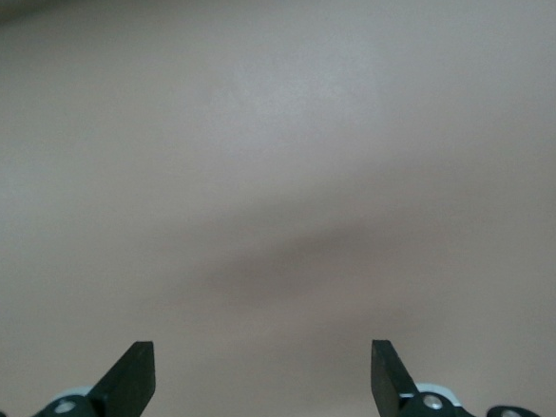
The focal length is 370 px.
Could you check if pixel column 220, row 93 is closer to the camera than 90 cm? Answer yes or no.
Yes
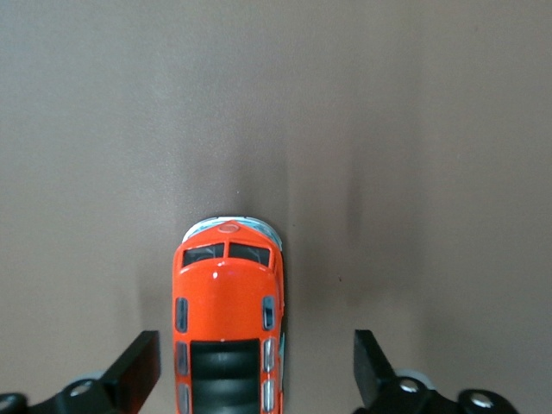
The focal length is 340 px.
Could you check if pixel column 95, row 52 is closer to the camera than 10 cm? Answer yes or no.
No
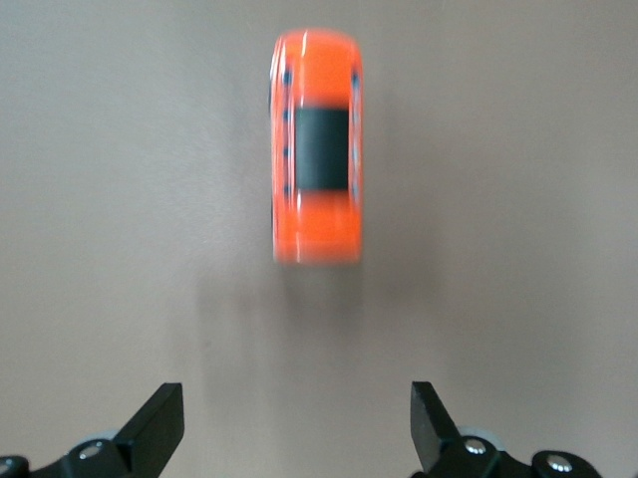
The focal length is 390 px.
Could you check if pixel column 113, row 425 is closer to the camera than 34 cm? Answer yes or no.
Yes
